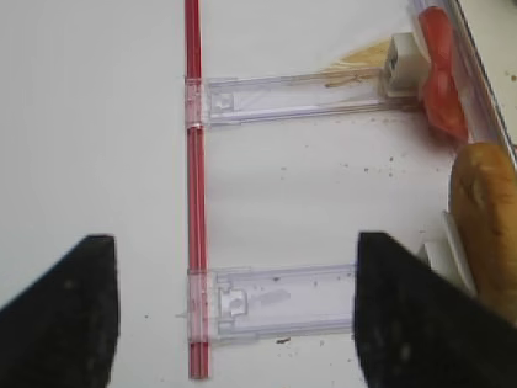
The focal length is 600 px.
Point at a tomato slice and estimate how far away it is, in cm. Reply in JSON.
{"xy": [441, 94], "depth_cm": 34.9}
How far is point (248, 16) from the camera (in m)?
0.45
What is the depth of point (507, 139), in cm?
36.5
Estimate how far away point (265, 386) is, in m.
0.31
